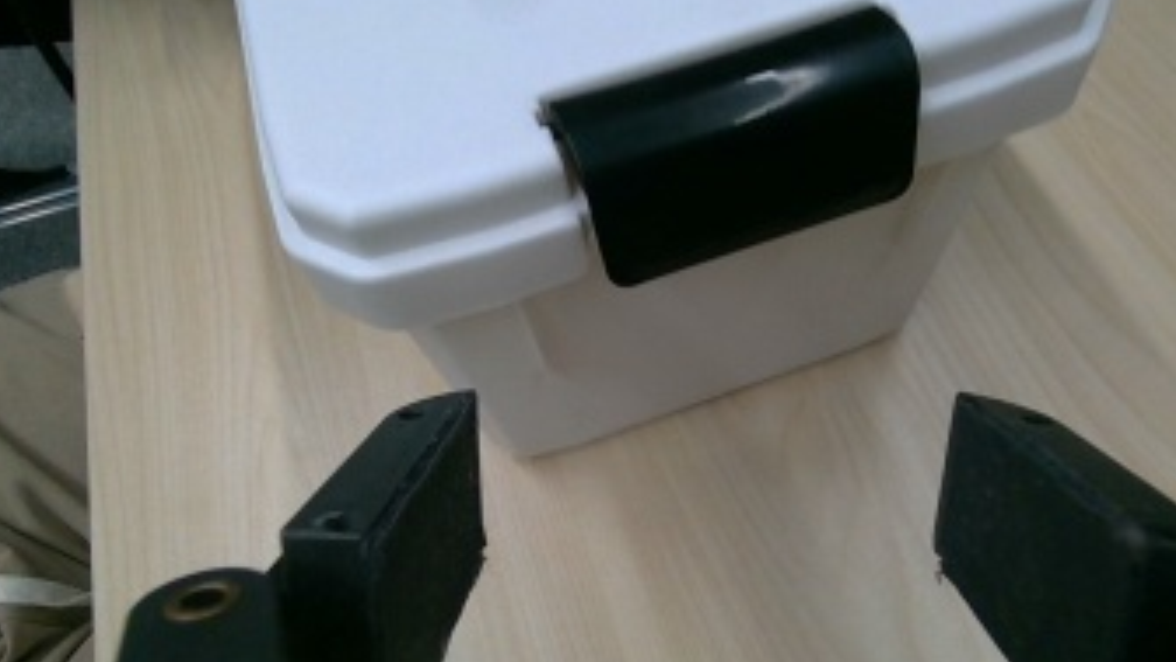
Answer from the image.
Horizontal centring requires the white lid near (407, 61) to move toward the right.
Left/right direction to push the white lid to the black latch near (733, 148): right.
